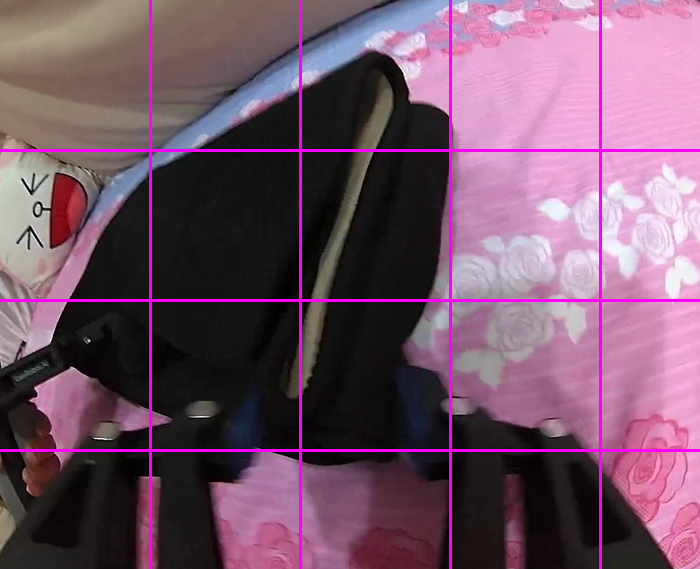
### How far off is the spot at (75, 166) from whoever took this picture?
approx. 59.1cm

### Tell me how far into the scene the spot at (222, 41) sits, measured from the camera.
approx. 31.2cm

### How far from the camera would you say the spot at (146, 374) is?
approx. 17.4cm

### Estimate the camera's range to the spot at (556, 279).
approx. 10.9cm

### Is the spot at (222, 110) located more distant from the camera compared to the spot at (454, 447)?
yes

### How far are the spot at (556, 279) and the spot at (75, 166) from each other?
approx. 94.8cm

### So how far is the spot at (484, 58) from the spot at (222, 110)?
approx. 39.4cm

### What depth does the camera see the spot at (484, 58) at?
approx. 19.7cm

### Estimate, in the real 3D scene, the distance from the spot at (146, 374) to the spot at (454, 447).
approx. 18.1cm

